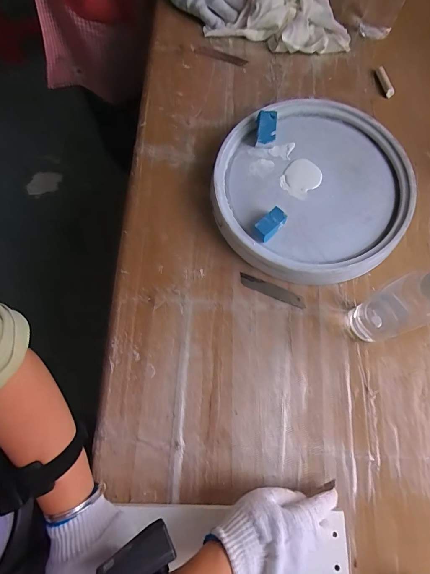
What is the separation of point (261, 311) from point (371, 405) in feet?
0.616

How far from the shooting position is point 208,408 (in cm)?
44.1

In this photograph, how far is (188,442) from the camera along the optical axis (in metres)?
0.429

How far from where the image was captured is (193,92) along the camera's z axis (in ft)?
1.943

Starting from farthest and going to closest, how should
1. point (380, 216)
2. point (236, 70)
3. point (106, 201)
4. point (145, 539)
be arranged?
point (106, 201) > point (236, 70) > point (380, 216) > point (145, 539)

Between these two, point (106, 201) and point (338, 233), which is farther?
point (106, 201)

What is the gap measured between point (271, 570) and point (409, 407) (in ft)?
0.844

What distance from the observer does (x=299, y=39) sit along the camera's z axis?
603 millimetres

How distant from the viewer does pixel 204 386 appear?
0.449 meters

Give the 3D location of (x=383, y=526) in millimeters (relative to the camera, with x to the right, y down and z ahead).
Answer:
(204, 289, 405)

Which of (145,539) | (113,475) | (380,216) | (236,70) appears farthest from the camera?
(236,70)

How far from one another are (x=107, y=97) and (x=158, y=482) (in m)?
1.069

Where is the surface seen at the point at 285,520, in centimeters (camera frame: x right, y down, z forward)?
(7.0, 23.4, 33.7)

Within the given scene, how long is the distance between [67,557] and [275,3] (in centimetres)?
85.7

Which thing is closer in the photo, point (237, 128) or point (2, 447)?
point (2, 447)

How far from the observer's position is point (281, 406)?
0.439 m

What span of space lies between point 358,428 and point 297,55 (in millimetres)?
633

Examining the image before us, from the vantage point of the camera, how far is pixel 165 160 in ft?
1.780

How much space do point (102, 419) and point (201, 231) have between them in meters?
0.293

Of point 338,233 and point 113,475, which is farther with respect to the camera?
point 338,233

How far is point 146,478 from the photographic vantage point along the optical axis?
41.6 centimetres

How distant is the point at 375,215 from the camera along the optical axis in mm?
493

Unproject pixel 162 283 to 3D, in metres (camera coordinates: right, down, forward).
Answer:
(-0.076, -0.005, 0.488)
